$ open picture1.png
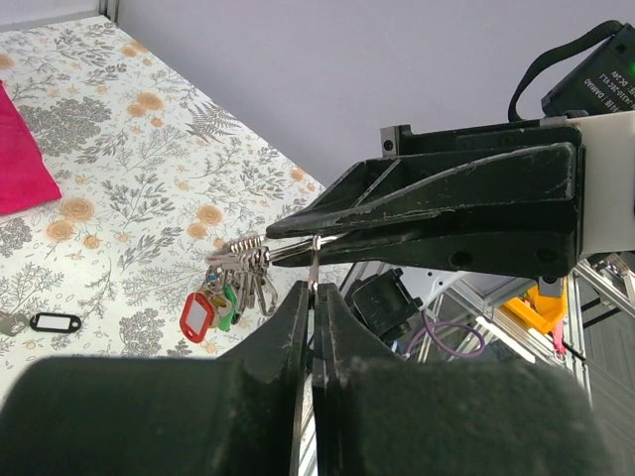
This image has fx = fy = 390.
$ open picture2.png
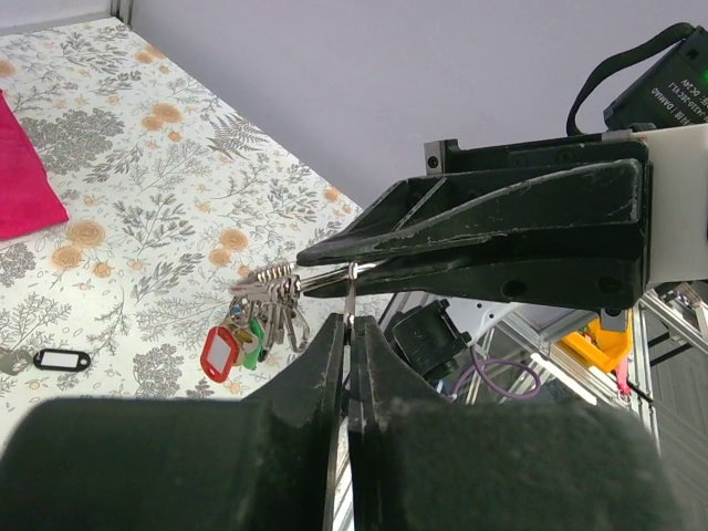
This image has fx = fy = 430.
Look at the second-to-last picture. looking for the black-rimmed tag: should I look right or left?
Left

